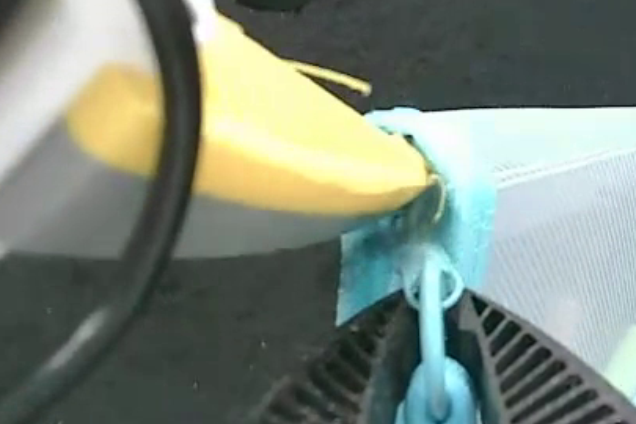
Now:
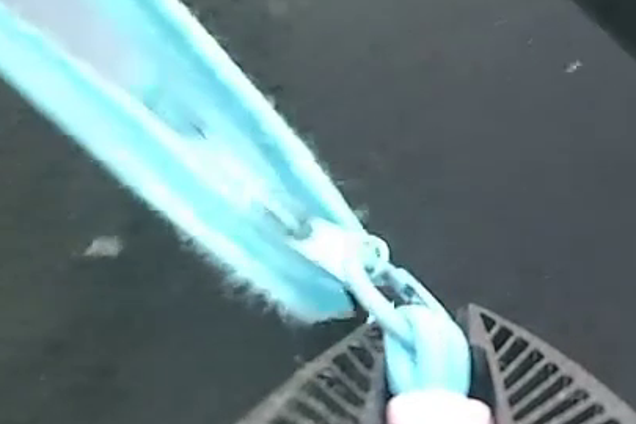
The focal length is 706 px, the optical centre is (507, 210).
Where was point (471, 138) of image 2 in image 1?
[570, 73]
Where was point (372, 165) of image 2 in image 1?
[465, 95]
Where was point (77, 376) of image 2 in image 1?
[163, 291]
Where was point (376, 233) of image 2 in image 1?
hidden
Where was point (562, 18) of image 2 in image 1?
out of view
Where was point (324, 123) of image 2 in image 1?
[417, 45]
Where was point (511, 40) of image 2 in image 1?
out of view
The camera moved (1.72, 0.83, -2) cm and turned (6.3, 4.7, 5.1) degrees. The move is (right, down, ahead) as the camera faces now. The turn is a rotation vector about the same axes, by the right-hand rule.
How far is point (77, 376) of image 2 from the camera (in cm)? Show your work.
Same point in image 1: (163, 291)
Lens distortion: small
With the camera's turn undone = (163, 291) rotated by (-6.3, -4.7, -5.1) degrees = (92, 412)
Disparity in y = 412 - 376 = 36 px
Pixels from centre = 412 - 210 = 202 px
Depth = (focal length · move down - pixels from centre · move ahead) / disparity = (706 · 0.83 - 202 · (-2)) / 36 = (585.98 - (-404)) / 36 = 989.98 / 36 = 27.5 cm
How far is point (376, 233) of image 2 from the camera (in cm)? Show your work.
Same point in image 1: hidden, so can't triangulate
Estimated depth ≈ 33.7 cm
